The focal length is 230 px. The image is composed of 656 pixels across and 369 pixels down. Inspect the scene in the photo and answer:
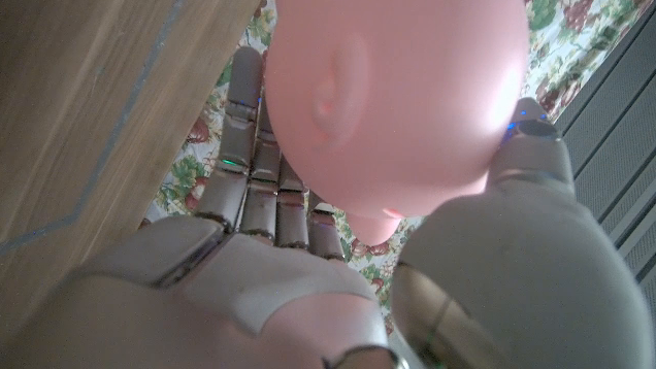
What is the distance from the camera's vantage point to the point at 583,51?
65.1 centimetres

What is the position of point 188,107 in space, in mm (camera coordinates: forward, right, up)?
(487, -287, 145)

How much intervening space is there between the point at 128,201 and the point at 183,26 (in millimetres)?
333

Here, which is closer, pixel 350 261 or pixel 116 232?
pixel 116 232

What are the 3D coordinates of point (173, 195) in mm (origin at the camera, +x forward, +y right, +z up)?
(608, -400, -27)

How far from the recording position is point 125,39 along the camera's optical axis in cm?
25.7

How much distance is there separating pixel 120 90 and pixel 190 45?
13.3 centimetres

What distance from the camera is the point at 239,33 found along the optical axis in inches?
20.63

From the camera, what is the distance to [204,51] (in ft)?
1.40

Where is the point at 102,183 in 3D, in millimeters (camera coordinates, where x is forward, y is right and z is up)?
(358, -342, 0)

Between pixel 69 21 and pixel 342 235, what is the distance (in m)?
0.63

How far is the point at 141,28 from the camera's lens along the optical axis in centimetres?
27.0

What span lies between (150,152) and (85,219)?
0.14m

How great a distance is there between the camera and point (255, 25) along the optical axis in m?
0.55

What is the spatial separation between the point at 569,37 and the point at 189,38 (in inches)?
36.70

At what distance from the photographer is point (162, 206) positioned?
61.2cm

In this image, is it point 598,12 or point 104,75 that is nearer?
point 104,75

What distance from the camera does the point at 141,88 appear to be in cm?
32.4

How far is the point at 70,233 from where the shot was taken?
35.2 centimetres

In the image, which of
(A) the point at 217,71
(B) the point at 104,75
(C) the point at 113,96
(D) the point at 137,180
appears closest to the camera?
(B) the point at 104,75

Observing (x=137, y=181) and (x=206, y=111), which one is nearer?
(x=137, y=181)

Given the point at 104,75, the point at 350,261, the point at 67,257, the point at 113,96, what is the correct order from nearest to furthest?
the point at 104,75
the point at 113,96
the point at 67,257
the point at 350,261

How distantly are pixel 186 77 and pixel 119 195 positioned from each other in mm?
229
